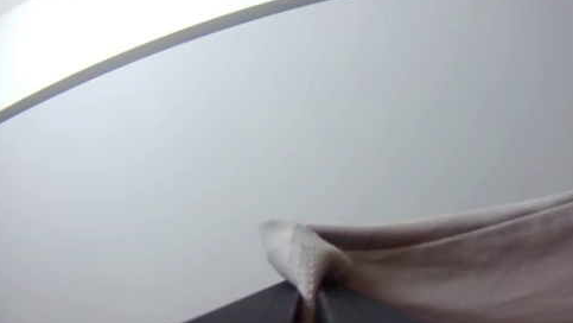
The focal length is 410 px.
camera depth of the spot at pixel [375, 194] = 25.7 in
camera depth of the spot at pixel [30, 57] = 34.7 in
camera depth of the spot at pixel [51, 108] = 32.3 in
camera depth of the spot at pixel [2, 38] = 36.8 in
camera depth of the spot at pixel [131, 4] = 35.1 in
